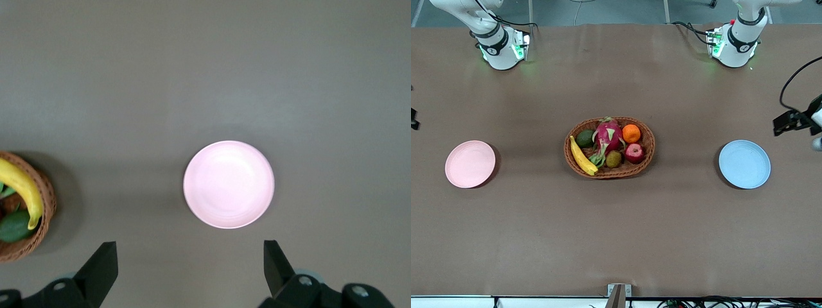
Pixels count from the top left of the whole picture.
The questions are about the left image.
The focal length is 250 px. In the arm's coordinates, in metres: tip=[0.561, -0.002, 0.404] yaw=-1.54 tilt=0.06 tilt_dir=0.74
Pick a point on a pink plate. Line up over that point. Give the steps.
Pink plate: at (229, 184)
Where the gripper would land: (207, 168)
Error right in the picture ≈ 0.048 m
Error up in the picture ≈ -0.036 m
Picture right, in the arm's axes = (cos(yaw), sin(yaw)) = (cos(-1.54), sin(-1.54)) = (0.031, -1.000)
Picture up, in the arm's axes = (-sin(yaw), cos(yaw)) = (1.000, 0.031)
Move = error right · picture right + error up · picture up = 0.048 · (0.031, -1.000) + (-0.036) · (1.000, 0.031) = (-0.035, -0.049) m
New position = tip + move = (0.561, -0.002) + (-0.035, -0.049) = (0.526, -0.051) m
Length of the move = √((-0.035)² + (-0.049)²) = 0.060 m
Lined up before moving (within 0.02 m)? 0.060 ≥ 0.02, so no
